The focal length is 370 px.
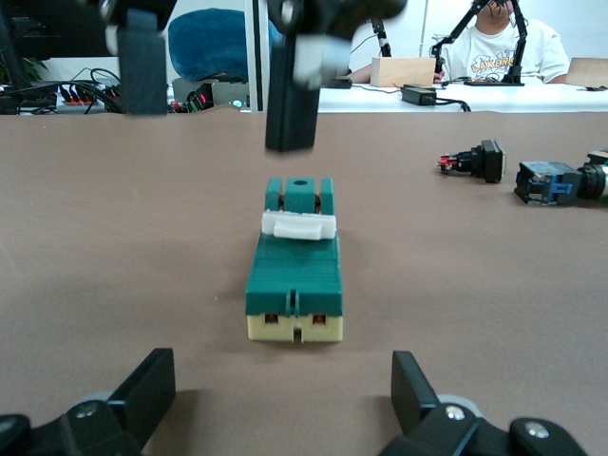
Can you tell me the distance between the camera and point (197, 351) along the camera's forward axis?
6.65 inches

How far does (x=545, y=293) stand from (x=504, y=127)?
0.507 m

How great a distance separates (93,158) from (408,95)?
0.788 meters

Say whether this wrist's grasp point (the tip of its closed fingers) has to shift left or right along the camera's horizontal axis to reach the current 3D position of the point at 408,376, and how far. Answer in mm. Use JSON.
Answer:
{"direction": "right", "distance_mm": 45}

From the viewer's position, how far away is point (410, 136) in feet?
1.848

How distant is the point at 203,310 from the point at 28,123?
673 millimetres

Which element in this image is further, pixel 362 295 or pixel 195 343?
pixel 362 295

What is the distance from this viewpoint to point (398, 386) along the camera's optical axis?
13.8 cm

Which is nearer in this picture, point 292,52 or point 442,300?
point 292,52

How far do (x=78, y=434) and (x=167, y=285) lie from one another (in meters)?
0.123

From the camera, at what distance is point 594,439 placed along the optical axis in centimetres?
13.2

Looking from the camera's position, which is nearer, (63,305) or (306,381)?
(306,381)

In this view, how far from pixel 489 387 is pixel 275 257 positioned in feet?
0.362

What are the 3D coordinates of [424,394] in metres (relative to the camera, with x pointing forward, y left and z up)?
(0.116, -0.037, -0.051)

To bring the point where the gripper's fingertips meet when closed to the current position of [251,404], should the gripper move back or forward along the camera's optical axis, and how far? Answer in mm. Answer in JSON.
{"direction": "back", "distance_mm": 20}

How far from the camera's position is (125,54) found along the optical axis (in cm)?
18.9

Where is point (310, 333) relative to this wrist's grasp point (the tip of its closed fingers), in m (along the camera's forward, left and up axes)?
(0.007, -0.012, 0.015)

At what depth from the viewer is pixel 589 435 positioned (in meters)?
0.133

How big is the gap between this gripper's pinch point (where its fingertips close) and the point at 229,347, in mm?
28

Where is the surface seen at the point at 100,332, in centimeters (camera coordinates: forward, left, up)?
(18.0, 10.2, -4.9)

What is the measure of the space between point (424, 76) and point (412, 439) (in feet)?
4.600

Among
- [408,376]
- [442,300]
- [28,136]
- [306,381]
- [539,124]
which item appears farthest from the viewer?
[539,124]

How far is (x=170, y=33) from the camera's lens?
0.810 meters

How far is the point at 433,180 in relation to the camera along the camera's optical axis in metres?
0.383

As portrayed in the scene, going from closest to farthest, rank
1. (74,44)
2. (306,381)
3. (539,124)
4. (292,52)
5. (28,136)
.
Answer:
(306,381)
(292,52)
(28,136)
(539,124)
(74,44)

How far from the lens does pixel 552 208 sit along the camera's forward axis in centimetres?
31.7

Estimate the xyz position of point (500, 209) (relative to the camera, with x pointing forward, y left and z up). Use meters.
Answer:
(0.315, -0.166, 0.020)
